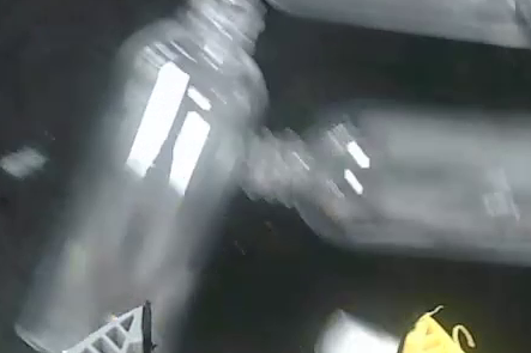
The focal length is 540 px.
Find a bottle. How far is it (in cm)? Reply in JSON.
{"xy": [155, 186], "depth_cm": 17.6}
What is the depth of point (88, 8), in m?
0.175
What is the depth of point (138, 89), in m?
0.176
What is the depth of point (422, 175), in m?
0.156
